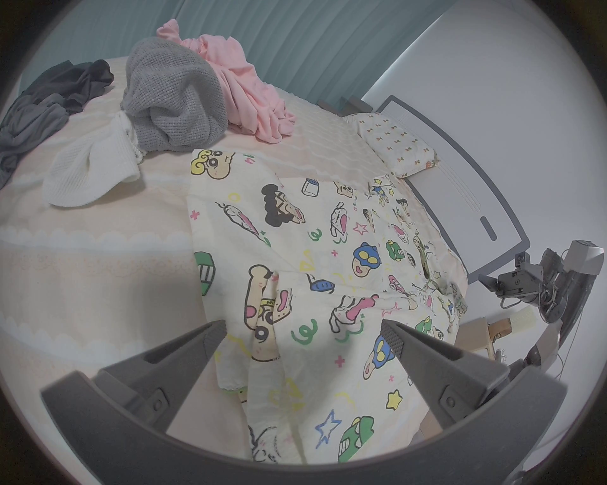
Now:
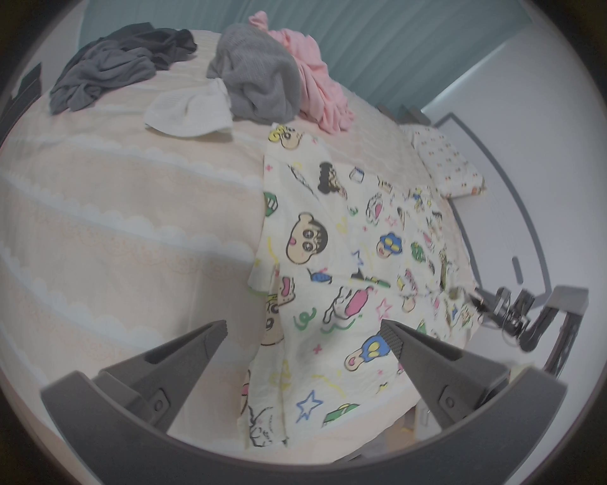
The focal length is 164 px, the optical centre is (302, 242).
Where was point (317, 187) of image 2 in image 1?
[265, 220]
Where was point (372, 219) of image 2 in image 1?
[340, 236]
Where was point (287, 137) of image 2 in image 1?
[214, 165]
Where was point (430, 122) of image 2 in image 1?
[372, 109]
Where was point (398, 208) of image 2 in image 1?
[364, 210]
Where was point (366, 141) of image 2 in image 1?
[312, 143]
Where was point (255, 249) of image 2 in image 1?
hidden
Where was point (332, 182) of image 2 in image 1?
[282, 209]
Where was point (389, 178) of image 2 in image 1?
[345, 178]
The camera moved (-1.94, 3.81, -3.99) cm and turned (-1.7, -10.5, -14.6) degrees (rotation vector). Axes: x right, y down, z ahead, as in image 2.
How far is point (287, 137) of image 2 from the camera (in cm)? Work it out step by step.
In image 1: (214, 165)
Lens distortion: too large to triangulate
Depth: about 19.3 cm
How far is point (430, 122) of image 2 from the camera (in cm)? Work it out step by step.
In image 1: (372, 109)
Lens distortion: too large to triangulate
Depth: about 99.6 cm
